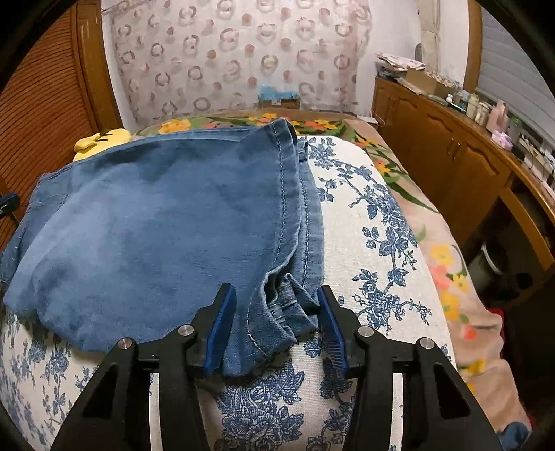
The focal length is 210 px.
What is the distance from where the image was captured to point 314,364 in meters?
0.105

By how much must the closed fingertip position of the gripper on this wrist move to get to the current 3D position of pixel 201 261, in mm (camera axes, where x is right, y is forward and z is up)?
(-51, 14, 21)

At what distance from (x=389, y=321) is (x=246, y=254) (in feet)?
0.334

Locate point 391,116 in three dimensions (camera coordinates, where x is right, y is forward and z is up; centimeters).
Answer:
(91.7, 134.1, 95.9)

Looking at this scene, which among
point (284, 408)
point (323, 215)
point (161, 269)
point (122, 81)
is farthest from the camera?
point (122, 81)

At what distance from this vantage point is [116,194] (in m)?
0.179

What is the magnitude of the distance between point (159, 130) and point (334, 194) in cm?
126.1

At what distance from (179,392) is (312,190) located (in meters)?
0.169

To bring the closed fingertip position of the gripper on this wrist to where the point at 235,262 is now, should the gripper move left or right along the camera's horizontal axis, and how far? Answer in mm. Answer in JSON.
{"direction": "left", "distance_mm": 26}

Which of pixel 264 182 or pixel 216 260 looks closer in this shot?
pixel 216 260

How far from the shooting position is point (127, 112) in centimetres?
150.4

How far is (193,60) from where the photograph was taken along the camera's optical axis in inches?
49.44

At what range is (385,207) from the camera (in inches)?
7.04

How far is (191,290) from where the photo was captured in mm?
129

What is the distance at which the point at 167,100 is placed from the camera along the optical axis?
149.6cm

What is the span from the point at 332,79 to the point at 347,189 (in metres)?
1.811

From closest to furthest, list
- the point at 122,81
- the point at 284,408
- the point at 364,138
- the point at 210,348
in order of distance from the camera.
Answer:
1. the point at 210,348
2. the point at 284,408
3. the point at 364,138
4. the point at 122,81

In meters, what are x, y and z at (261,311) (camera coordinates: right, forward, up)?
(-0.006, 0.100, -0.034)

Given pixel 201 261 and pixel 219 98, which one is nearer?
pixel 201 261

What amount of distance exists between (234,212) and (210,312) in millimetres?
96

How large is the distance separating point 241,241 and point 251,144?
10.8cm

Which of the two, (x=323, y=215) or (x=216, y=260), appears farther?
(x=323, y=215)

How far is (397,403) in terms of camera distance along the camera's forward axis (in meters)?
0.080

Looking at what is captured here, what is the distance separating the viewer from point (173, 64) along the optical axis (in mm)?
1252

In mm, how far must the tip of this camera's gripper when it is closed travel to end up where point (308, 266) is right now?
29

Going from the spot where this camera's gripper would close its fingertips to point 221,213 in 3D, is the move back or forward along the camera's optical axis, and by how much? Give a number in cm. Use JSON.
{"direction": "forward", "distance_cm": 4.0}

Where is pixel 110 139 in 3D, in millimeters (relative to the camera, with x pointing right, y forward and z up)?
(-806, 774, 488)
